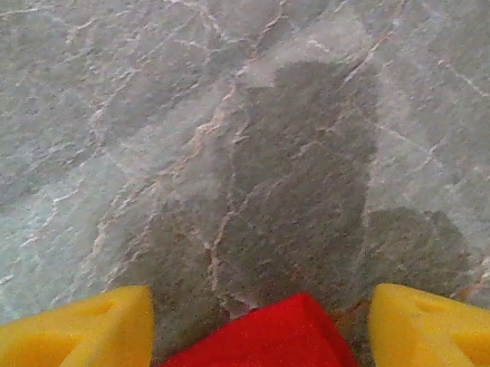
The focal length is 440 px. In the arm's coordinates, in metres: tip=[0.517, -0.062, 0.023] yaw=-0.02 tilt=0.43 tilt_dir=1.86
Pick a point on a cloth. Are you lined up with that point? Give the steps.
Cloth: pixel (282, 359)
Going straight down, the gripper lands at: (263, 305)
Offset right in the picture ≈ 0.004 m
Offset up in the picture ≈ -0.010 m
Picture right, in the arm's axes = (cos(yaw), sin(yaw)) = (cos(-0.02), sin(-0.02)) = (1.000, -0.020)
Picture up, in the arm's axes = (-sin(yaw), cos(yaw)) = (0.020, 1.000)
Move = offset right · picture right + offset up · picture up = 0.004 · (1.000, -0.020) + (-0.010) · (0.020, 1.000) = (0.004, -0.010) m
Target = tip + move = (0.517, -0.062) + (0.004, -0.010) = (0.521, -0.072) m
Distance to move = √(0.004² + (-0.010)²) = 0.011 m
Lined up (within 0.02 m)? 0.011 < 0.02, so yes
